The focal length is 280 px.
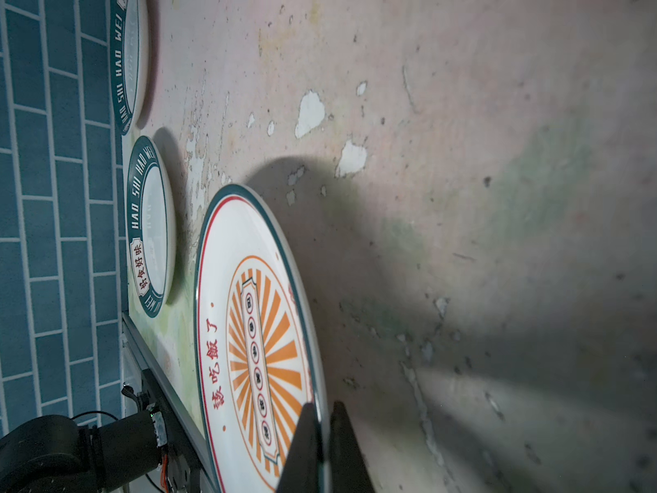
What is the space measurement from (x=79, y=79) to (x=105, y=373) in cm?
50.0

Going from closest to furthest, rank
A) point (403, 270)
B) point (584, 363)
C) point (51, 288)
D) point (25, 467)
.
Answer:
point (584, 363) → point (403, 270) → point (25, 467) → point (51, 288)

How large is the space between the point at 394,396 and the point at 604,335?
6.5 centimetres

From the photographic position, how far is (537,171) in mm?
74

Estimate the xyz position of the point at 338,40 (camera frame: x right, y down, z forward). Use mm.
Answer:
(4, -80, 119)

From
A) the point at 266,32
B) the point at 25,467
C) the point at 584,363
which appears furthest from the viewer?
the point at 25,467

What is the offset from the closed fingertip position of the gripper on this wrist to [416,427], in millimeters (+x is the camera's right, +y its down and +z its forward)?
(35, 7, 6)

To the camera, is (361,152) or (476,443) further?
(361,152)

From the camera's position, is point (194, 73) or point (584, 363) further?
point (194, 73)

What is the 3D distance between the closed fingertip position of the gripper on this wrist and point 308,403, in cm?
1.0

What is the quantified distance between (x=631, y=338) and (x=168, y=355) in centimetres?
38.1

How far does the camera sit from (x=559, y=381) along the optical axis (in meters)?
0.071

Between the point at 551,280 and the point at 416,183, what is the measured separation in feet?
0.149

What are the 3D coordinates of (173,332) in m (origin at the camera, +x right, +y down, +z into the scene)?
(-0.175, 0.092, 0.303)

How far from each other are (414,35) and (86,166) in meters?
0.589

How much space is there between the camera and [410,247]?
0.323 feet

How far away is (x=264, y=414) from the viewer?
15.0 cm

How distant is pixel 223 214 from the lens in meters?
0.154

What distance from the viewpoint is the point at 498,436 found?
0.080 metres

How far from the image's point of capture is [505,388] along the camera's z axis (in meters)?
0.079

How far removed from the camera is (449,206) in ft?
0.292

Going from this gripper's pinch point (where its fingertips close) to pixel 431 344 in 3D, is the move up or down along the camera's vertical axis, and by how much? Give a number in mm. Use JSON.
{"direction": "up", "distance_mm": 23}

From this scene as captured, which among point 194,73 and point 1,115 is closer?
point 194,73

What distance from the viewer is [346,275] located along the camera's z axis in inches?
4.70

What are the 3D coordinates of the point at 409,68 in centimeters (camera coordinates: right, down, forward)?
(2.7, -5.6, 9.7)

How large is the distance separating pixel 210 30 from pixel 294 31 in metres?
0.106

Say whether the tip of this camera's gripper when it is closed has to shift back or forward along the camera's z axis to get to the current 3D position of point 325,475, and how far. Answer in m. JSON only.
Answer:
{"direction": "back", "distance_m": 0.022}
